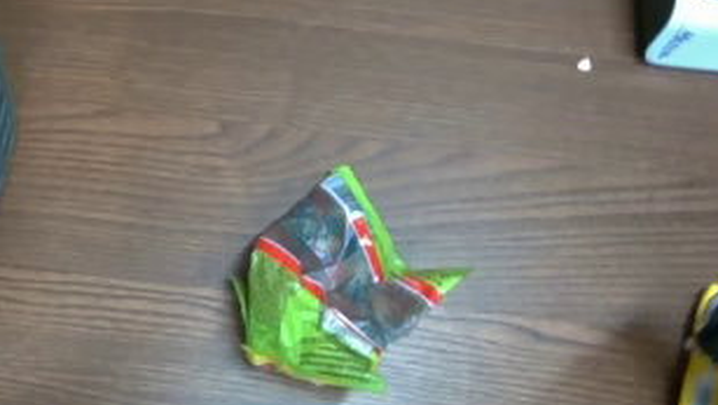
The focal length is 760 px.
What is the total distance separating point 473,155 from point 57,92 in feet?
1.014

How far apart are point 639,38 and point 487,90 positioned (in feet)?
0.454

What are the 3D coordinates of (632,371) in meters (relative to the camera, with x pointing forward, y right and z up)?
(0.553, 0.189, -0.118)

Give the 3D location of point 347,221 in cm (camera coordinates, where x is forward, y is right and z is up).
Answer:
(51.5, -1.0, -1.3)

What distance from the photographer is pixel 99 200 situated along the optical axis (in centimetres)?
51.2

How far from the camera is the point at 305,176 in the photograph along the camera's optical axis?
21.60 inches

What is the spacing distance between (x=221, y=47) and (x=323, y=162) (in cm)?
11.7

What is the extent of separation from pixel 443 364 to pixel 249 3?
30.4cm

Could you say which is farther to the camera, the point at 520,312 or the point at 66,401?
the point at 520,312

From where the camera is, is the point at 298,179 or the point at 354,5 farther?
the point at 354,5

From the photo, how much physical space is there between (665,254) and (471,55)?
206 millimetres

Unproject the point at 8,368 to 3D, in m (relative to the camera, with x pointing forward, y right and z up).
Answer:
(0.466, -0.228, -0.108)

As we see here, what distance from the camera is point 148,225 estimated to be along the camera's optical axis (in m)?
0.514

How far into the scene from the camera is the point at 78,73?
0.538 m

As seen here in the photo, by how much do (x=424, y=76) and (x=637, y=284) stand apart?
21.7cm

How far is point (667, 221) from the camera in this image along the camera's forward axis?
0.596 metres

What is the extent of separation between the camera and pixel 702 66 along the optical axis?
636 millimetres

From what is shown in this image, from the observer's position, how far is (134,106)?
0.539 meters

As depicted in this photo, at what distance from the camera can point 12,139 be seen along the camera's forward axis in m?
0.475

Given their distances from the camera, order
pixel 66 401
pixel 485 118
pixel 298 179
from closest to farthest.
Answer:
pixel 66 401
pixel 298 179
pixel 485 118

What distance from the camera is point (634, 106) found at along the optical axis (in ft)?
2.040

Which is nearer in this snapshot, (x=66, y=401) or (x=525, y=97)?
(x=66, y=401)

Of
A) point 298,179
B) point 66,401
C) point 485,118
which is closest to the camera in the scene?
point 66,401
